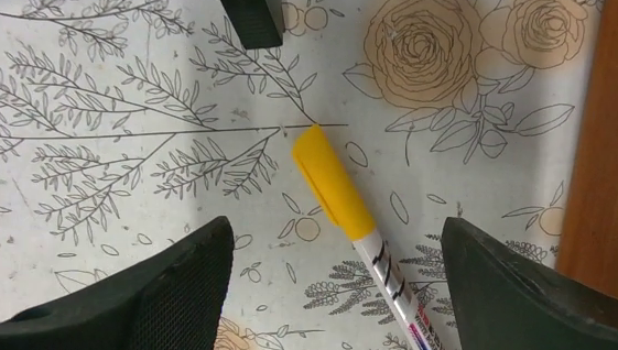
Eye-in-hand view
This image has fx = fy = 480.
### Would you say the point at (49, 70) sits under 82 mm away from the camera? Return a boolean.
False

### Distance of the point at (182, 291) from camera < 40 mm? Return a boolean.
False

### Work out how far the point at (376, 97) is from the camera's viewpoint. [mm] No need to be exact.
166

